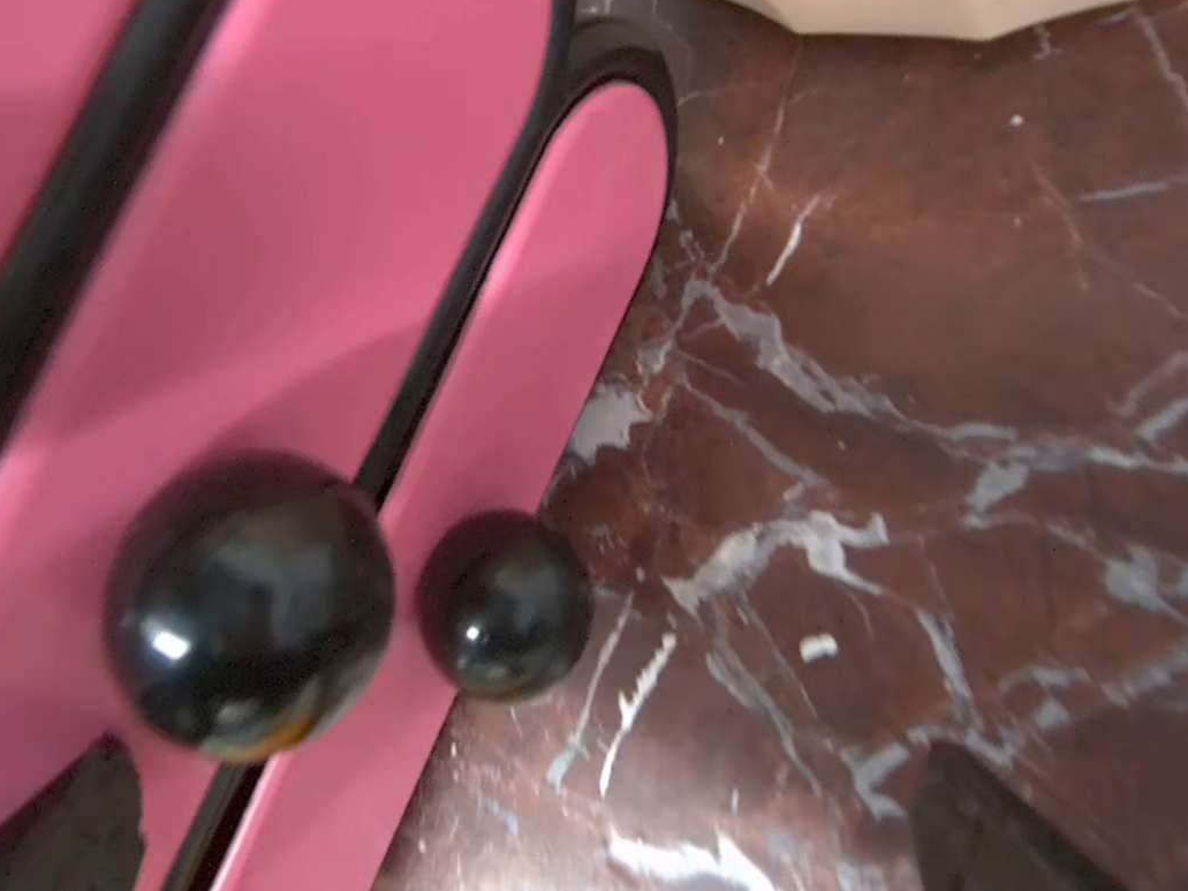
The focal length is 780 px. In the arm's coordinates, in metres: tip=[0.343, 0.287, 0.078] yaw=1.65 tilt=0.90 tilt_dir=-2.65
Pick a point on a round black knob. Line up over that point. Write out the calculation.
Round black knob: at (275, 627)
Going straight down, the gripper lands at: (674, 724)
Gap right in the image: about -0.015 m
Gap up in the image: about 0.016 m
Image right, in the arm's axes = (cos(yaw), sin(yaw)) = (cos(1.65), sin(1.65)) = (-0.079, 0.997)
Image up, in the arm's axes = (-sin(yaw), cos(yaw)) = (-0.997, -0.079)
Move = gap right * image right + gap up * image up = -0.015 * (-0.079, 0.997) + 0.016 * (-0.997, -0.079) = (-0.015, -0.016) m
Goal = tip + move = (0.343, 0.287) + (-0.015, -0.016) = (0.328, 0.271) m
Length of the move = sqrt((-0.015)^2 + (-0.016)^2) = 0.022 m
Already lined up (within 0.02 m)? 0.022 >= 0.02, so no
